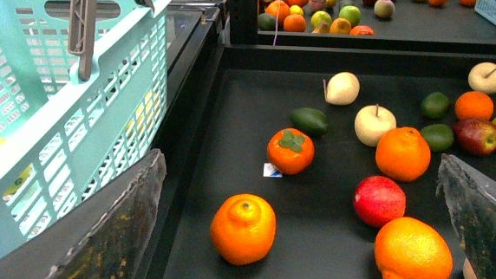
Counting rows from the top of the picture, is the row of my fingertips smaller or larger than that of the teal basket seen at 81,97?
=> larger
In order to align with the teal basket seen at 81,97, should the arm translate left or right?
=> left
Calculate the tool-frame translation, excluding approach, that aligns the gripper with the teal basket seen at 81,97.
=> left: 14 cm, down: 5 cm
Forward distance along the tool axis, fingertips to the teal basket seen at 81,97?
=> 13 cm
